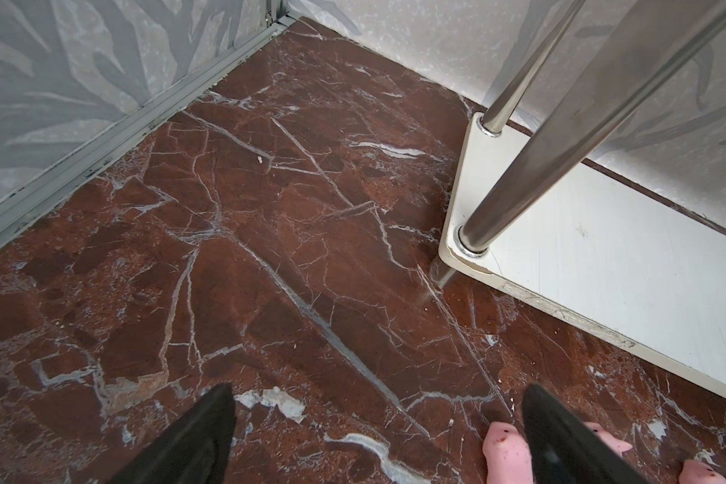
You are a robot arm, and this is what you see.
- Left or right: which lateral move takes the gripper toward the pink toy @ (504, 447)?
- right
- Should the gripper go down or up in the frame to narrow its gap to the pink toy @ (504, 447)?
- down
